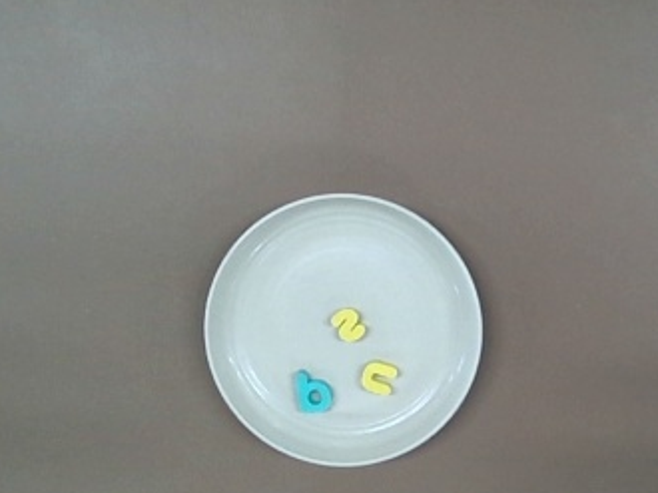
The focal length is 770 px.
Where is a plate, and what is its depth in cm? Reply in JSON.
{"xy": [341, 326], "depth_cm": 56.9}
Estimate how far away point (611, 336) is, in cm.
57.7
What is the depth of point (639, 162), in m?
0.56
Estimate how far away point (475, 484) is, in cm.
59.1
